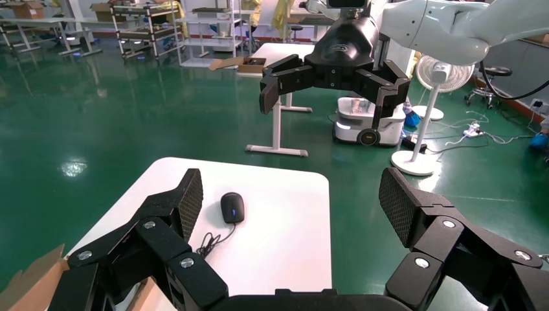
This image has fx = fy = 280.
1. Estimate the camera's range to the spot at pixel column 465, row 229. [cm] Roughly is fine. Leave out the unit.
10
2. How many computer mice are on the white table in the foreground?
There is one computer mouse on the table.
3. How far is the mouse at column 232, row 208 from where the picture was taken (cm)? Roughly is fine. Leave out the unit.
62
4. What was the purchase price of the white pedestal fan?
The photo cannot tell.
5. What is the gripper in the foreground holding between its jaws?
Nothing; its jaws are open.
